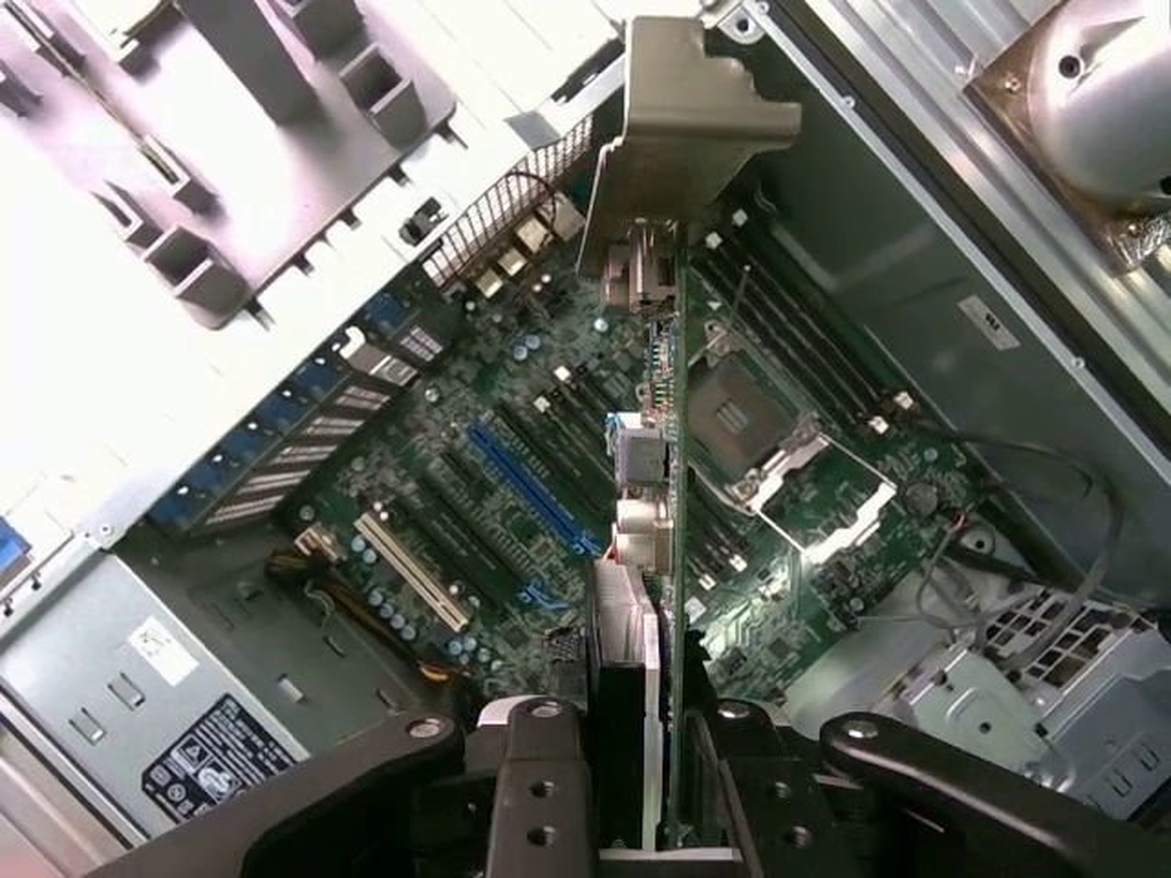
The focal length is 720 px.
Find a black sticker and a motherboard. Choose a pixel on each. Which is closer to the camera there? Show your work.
Black sticker: pixel (225, 754), depth ≈ 27.6 cm
Motherboard: pixel (465, 511), depth ≈ 42.1 cm
Compare the depths: 27.6 < 42.1
Closer to the camera: black sticker
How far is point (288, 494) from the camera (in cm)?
41.2
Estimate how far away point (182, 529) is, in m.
0.311
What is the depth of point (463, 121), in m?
0.440
